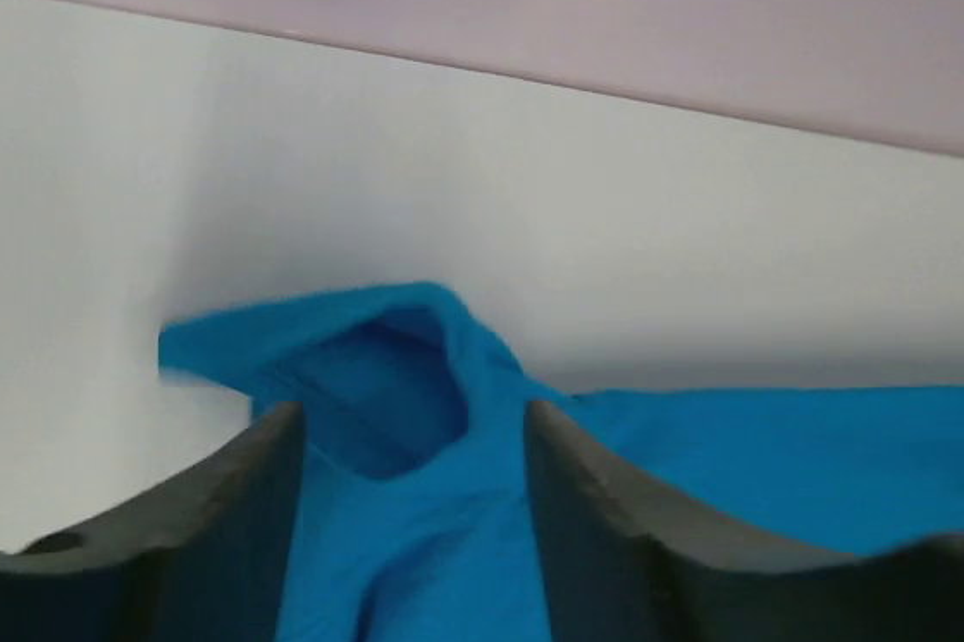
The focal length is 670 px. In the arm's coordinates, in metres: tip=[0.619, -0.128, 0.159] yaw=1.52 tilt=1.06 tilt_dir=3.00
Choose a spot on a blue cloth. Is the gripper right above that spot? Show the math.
Blue cloth: pixel (415, 641)
Where the gripper would land: (371, 433)
Offset right in the image ≈ 0.018 m
Offset up in the image ≈ -0.078 m
Image right, in the arm's axes = (cos(yaw), sin(yaw)) = (cos(1.52), sin(1.52)) = (0.051, 0.999)
Image up, in the arm's axes = (-sin(yaw), cos(yaw)) = (-0.999, 0.051)
Move = offset right × image right + offset up × image up = 0.018 × (0.051, 0.999) + (-0.078) × (-0.999, 0.051) = (0.079, 0.014) m
New position = tip + move = (0.619, -0.128) + (0.079, 0.014) = (0.698, -0.114) m
Distance to move = √(0.079² + 0.014²) = 0.080 m
Lined up (within 0.02 m)? 0.080 ≥ 0.02, so no
